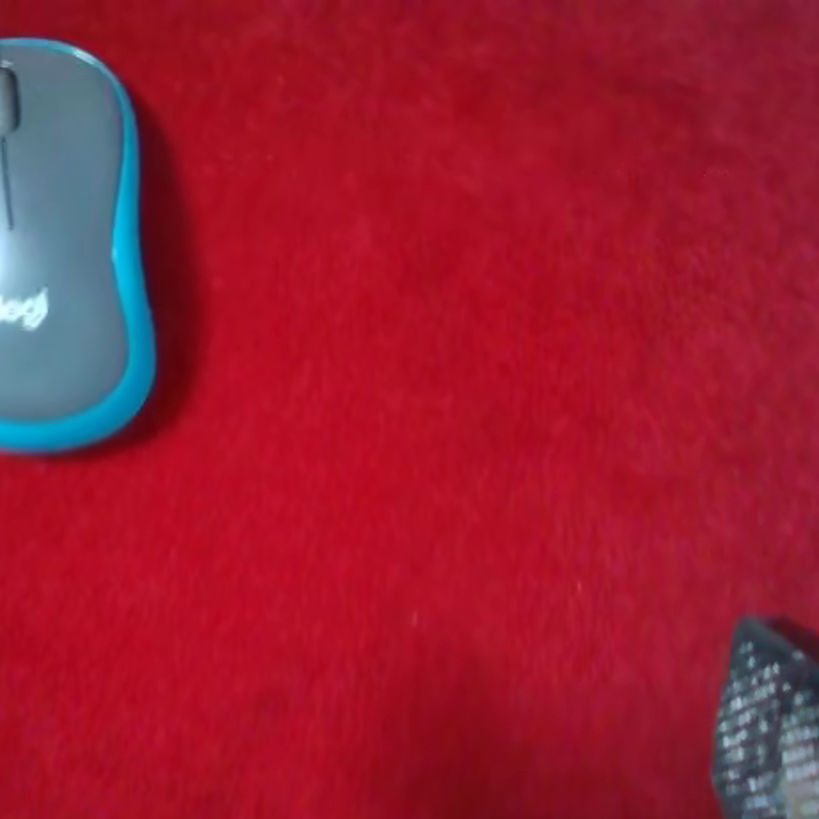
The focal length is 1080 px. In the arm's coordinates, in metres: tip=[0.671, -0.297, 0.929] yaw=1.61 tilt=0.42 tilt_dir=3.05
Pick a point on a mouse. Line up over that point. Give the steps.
Mouse: at (18, 247)
Where the gripper would land: (230, 559)
Offset right in the picture ≈ -0.049 m
Offset up in the picture ≈ 0.072 m
Picture right, in the arm's axes = (cos(yaw), sin(yaw)) = (cos(1.61), sin(1.61)) = (-0.039, 0.999)
Picture up, in the arm's axes = (-sin(yaw), cos(yaw)) = (-0.999, -0.039)
Move = offset right × picture right + offset up × picture up = -0.049 × (-0.039, 0.999) + 0.072 × (-0.999, -0.039) = (-0.070, -0.052) m
Goal = tip + move = (0.671, -0.297) + (-0.070, -0.052) = (0.601, -0.349) m
Length of the move = √((-0.070)² + (-0.052)²) = 0.087 m
Already lined up (within 0.02 m)? 0.087 ≥ 0.02, so no
